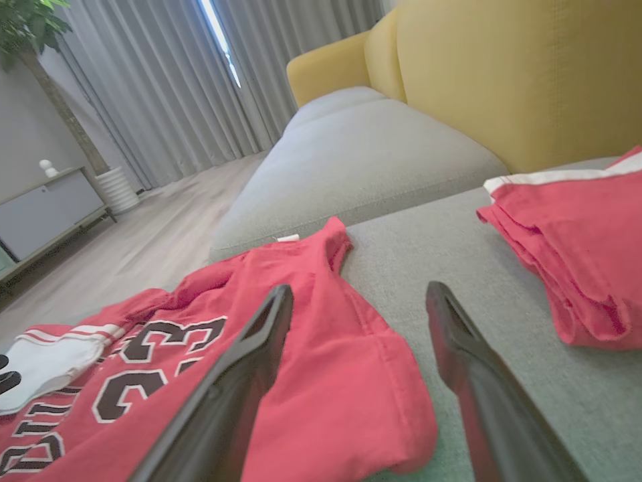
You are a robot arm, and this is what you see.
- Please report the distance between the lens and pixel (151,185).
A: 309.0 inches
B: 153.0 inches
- B
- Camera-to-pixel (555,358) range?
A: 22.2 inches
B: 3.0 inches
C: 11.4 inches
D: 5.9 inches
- D
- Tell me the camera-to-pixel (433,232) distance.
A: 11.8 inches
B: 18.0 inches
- A
